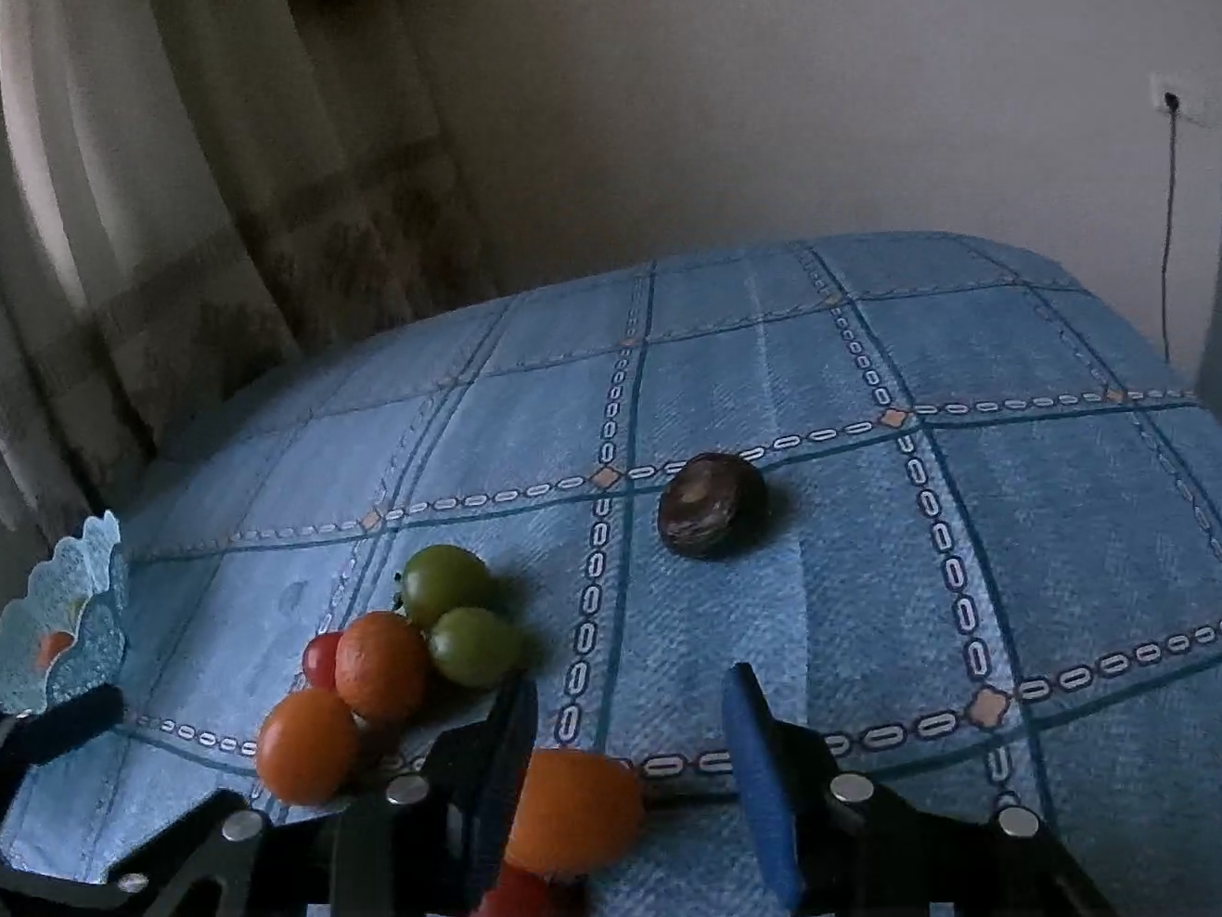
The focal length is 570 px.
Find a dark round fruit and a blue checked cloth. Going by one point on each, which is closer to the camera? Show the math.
Dark round fruit: at (712, 505), depth ≈ 19.1 cm
Blue checked cloth: at (959, 573), depth ≈ 16.4 cm
Compare the depths: 16.4 < 19.1
Closer to the camera: blue checked cloth
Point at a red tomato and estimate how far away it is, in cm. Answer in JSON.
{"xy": [509, 916], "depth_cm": 11.4}
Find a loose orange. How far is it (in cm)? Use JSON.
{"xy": [574, 814], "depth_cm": 12.2}
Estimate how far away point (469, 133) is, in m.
0.88
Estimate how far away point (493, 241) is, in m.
1.04
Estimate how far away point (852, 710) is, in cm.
14.8
